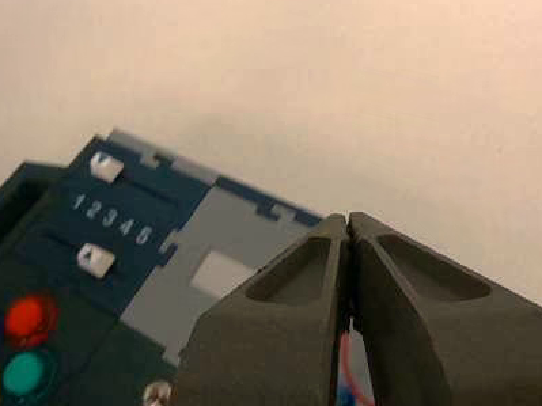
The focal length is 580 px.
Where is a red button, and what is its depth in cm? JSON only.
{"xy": [33, 314], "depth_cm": 33.7}
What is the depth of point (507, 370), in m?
0.070
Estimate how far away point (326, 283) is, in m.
0.097
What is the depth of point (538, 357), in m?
0.072
